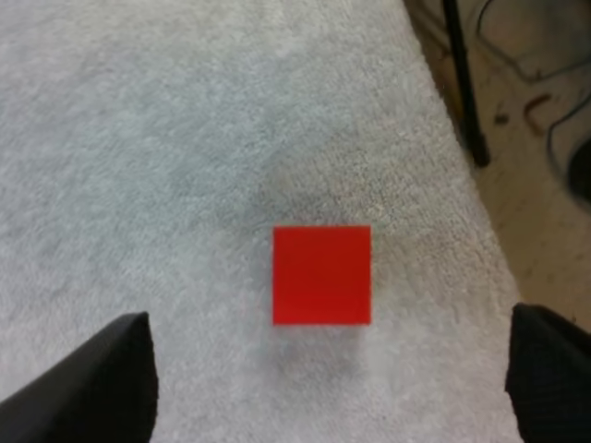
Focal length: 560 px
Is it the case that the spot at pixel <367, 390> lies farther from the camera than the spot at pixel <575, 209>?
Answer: No.
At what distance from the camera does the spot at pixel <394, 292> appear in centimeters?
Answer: 26.0
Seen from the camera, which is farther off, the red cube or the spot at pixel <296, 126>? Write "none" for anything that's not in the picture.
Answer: spot at pixel <296, 126>
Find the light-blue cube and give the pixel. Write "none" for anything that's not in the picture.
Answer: none
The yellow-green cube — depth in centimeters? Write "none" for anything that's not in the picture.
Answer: none
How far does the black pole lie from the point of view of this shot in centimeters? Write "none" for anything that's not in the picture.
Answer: 92.6
